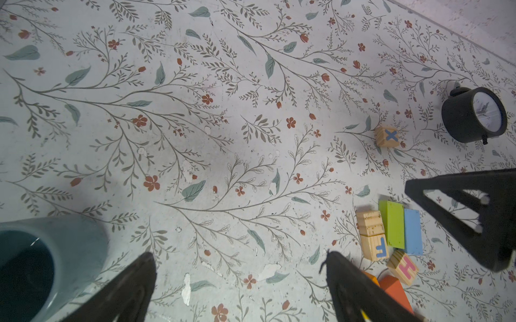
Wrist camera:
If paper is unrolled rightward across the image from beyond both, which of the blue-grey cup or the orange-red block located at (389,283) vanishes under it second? the orange-red block
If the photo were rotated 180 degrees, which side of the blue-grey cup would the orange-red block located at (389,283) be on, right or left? left
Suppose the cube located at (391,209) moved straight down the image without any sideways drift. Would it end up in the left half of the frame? no
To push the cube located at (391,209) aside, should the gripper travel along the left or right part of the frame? right
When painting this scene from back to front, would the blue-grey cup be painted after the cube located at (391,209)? yes
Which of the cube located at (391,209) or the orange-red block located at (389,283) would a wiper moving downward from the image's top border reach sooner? the cube
